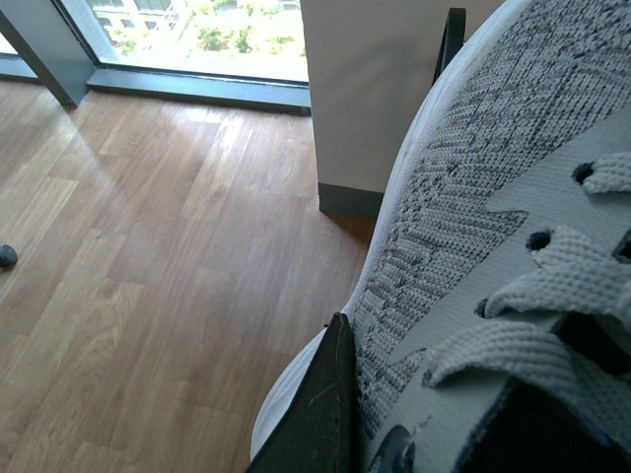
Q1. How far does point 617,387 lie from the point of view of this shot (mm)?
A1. roughly 54 mm

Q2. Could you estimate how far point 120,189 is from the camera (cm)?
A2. roughly 102.4 cm

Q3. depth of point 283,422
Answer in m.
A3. roughly 0.065 m

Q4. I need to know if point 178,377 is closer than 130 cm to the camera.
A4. yes

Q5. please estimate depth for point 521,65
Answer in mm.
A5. roughly 91 mm

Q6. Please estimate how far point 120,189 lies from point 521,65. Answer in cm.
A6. roughly 109.0 cm

